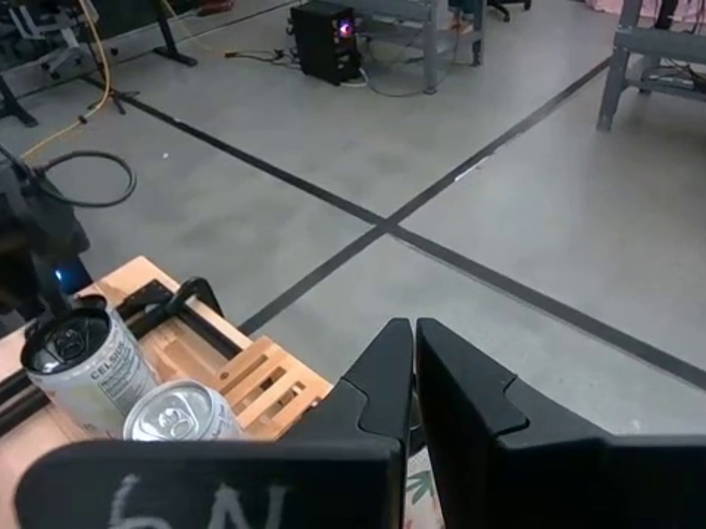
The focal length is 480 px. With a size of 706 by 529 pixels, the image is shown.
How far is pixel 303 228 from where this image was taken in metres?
2.28

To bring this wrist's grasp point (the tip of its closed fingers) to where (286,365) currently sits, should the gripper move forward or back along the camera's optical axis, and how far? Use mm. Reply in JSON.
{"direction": "forward", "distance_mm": 355}

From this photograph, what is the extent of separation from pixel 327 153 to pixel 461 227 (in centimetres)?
101.4

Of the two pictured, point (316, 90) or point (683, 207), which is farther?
point (316, 90)

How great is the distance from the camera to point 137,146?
3.16 m

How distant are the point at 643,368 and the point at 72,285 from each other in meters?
2.21

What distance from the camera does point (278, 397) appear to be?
43.8 centimetres

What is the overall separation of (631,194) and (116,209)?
261.4 centimetres

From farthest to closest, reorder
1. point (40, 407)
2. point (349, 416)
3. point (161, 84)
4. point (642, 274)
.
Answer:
point (161, 84) > point (642, 274) > point (40, 407) > point (349, 416)

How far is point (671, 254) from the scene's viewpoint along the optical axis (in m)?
1.86

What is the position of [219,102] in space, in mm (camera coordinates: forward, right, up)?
(3516, -966, 1186)

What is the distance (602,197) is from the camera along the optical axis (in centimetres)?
218.0

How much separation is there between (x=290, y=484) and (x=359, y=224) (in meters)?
2.23

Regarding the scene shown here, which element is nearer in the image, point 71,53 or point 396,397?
point 396,397

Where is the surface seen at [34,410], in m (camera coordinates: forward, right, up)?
(0.664, -0.431, -0.198)

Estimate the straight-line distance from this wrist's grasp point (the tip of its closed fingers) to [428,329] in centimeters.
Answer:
1.3

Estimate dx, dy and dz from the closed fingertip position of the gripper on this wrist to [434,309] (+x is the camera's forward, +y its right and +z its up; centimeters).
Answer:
(170.5, 29.7, -15.3)

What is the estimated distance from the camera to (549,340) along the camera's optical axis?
5.378 feet

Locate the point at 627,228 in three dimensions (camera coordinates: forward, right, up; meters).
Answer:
(2.007, 1.190, 0.156)

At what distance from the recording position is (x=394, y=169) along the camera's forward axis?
2.56 meters

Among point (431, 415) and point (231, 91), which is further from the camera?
point (231, 91)

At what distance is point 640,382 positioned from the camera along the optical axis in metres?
1.48

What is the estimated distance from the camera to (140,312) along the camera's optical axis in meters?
0.77

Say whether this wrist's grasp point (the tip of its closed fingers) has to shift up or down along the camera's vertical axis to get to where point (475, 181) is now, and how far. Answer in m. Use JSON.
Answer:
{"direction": "up", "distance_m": 0.441}

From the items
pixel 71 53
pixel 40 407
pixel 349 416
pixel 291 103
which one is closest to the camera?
pixel 349 416

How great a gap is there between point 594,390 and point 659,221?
0.98 m

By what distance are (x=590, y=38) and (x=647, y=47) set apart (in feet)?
5.25
